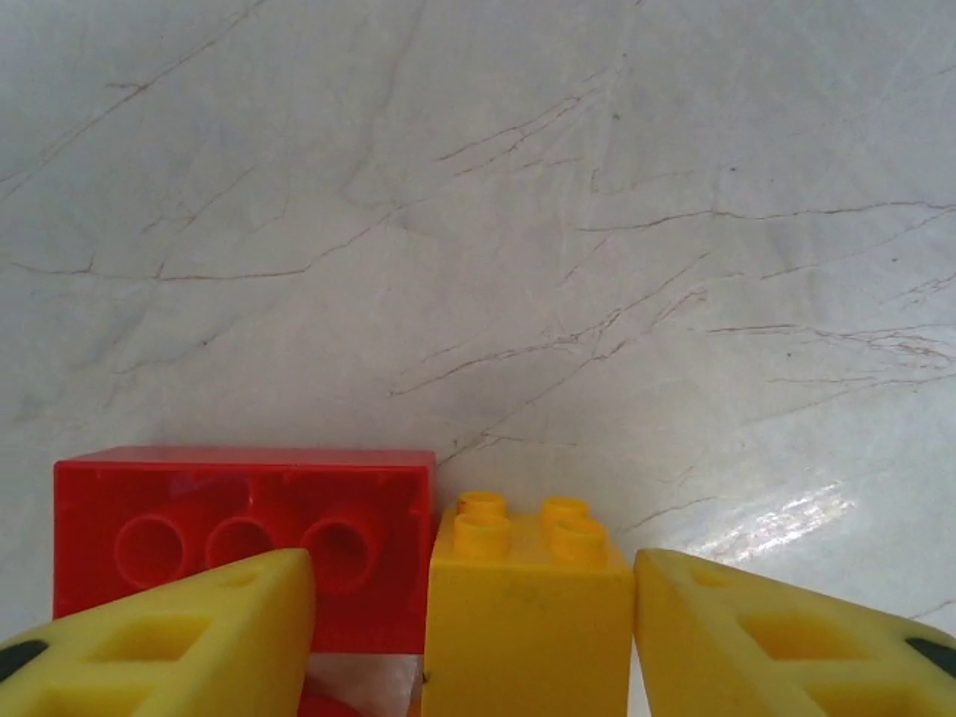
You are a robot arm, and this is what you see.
To close the gap between the yellow lego seen at [526, 613] and the red lego seen at [247, 529] by moving only the red lego seen at [247, 529], which way should the arm slide it in the image, left or right? -> right
If someone accidentally deleted half the image and the red lego seen at [247, 529] survived, which half went, left or right? -> right
